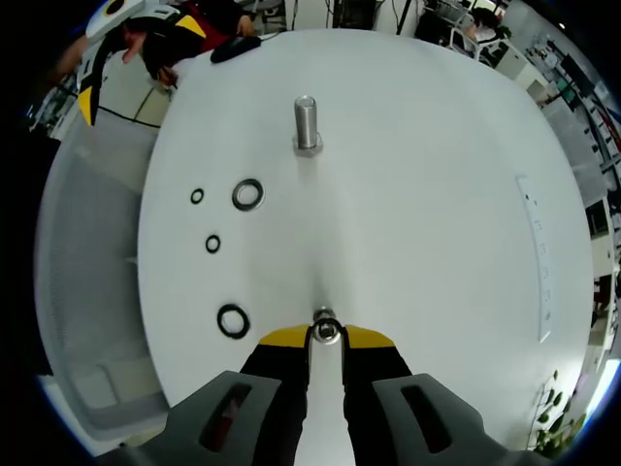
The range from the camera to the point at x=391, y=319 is 17.2 cm.
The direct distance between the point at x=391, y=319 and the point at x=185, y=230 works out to 22.6 cm.
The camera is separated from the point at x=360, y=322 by 17.1 cm.
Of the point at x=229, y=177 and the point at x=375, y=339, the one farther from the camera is the point at x=229, y=177.
